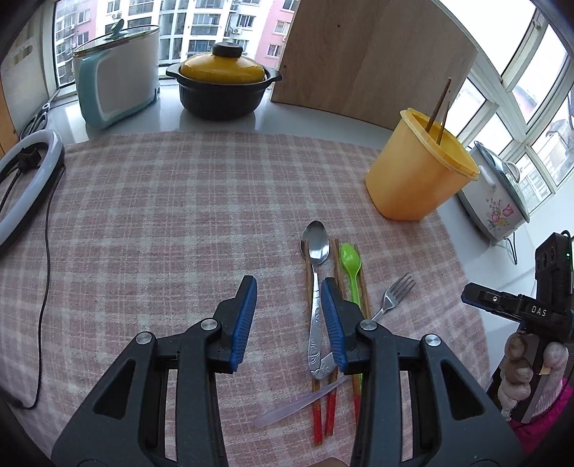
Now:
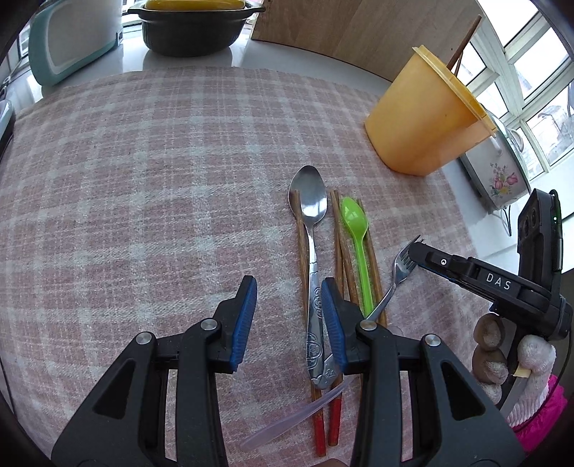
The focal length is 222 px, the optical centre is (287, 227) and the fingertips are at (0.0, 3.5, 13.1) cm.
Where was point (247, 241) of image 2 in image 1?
[270, 275]
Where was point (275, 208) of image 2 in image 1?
[290, 252]
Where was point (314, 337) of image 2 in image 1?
[314, 342]
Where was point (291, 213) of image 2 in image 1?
[301, 256]
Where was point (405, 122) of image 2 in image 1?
[394, 179]
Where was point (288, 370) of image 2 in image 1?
[295, 367]
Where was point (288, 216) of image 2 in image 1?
[299, 258]
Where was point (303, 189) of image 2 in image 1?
[311, 238]
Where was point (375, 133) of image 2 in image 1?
[372, 188]
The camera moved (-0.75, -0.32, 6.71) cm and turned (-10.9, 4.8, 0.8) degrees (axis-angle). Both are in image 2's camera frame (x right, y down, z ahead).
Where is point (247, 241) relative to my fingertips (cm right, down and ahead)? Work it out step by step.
Match in image 1: (270, 275)
Lens distortion: small
Without the rotation = (270, 275) rotated by (10.9, -4.8, -0.8) degrees = (252, 233)
Disparity in y = 233 − 241 = -8 px, too small to triangulate
Depth by eye ≈ 15.3 cm
Right of the camera = (x − centre x) × depth / focal length = (247 − 287) × 15.3 / 222 = -2.8 cm
Down from the camera = (y − centre y) × depth / focal length = (241 − 227) × 15.3 / 222 = 1.0 cm
Offset = (right, down, depth) − fingertips = (-2.8, 1.0, 15.3) − (0.0, 3.5, 13.1) = (-2.8, -2.5, 2.2) cm
Between the fingers? no
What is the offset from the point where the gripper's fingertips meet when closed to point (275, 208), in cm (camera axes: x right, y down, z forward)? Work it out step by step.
Match in image 1: (290, 252)
Lens distortion: small
Without the rotation = (290, 252) rotated by (10.9, -4.8, -0.8) degrees = (271, 210)
Disparity in x = 271 − 275 = -4 px, too small to triangulate
Depth by eye ≈ 17.1 cm
Right of the camera = (x − centre x) × depth / focal length = (275 − 287) × 17.1 / 222 = -0.9 cm
Down from the camera = (y − centre y) × depth / focal length = (208 − 227) × 17.1 / 222 = -1.5 cm
Offset = (right, down, depth) − fingertips = (-0.9, -1.5, 17.1) − (0.0, 3.5, 13.1) = (-0.9, -5.0, 4.0) cm
Between the fingers? no
